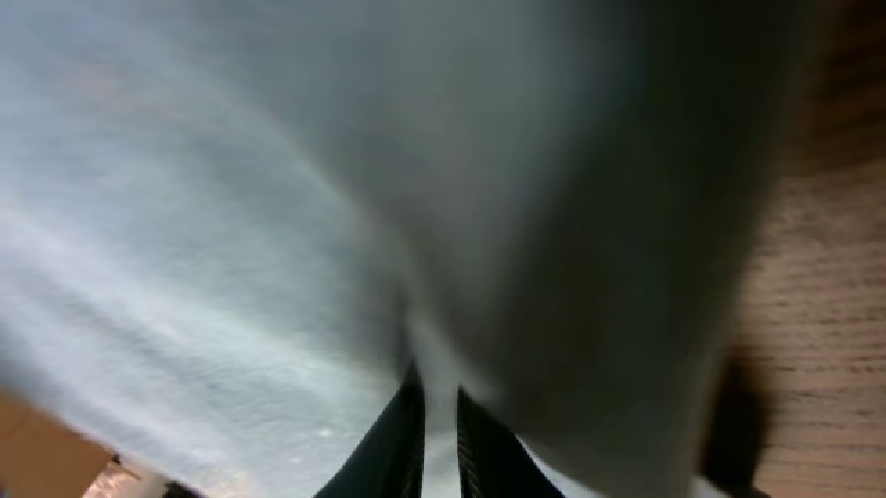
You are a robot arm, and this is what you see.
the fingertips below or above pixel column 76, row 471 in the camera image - Above
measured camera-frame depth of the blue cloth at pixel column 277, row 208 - 9 cm
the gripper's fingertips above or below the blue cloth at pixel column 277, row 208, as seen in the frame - Below
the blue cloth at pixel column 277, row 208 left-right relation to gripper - Left
